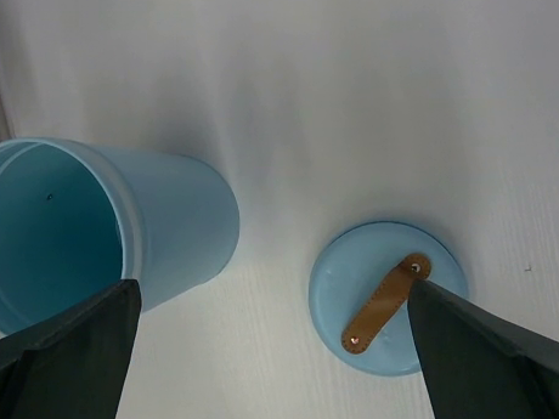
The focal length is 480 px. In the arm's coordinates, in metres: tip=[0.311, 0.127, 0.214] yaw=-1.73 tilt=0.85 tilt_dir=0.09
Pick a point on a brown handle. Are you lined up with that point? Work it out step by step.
Brown handle: pixel (390, 294)
Going straight down, the gripper lands at: (350, 244)
Error right in the image ≈ 0.028 m
Error up in the image ≈ -0.030 m
Image right, in the arm's axes = (cos(yaw), sin(yaw)) = (cos(-1.73), sin(-1.73)) = (-0.159, -0.987)
Image up, in the arm's axes = (-sin(yaw), cos(yaw)) = (0.987, -0.159)
Move = error right × image right + error up × image up = 0.028 × (-0.159, -0.987) + (-0.030) × (0.987, -0.159) = (-0.034, -0.023) m
Target = tip + move = (0.311, 0.127) + (-0.034, -0.023) = (0.277, 0.104) m
Length of the move = √((-0.034)² + (-0.023)²) = 0.041 m
Lined up (within 0.02 m)? 0.041 ≥ 0.02, so no
